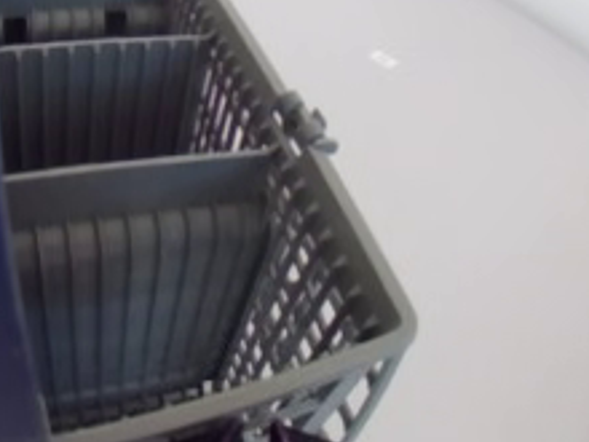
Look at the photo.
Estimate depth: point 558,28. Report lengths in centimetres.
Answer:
around 58.5 centimetres
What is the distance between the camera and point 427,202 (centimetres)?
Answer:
around 32.2 centimetres
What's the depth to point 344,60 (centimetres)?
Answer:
around 40.4 centimetres
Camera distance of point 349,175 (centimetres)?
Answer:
around 31.9 centimetres
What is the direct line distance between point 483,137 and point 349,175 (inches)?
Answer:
around 4.8 inches
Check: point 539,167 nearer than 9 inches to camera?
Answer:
no
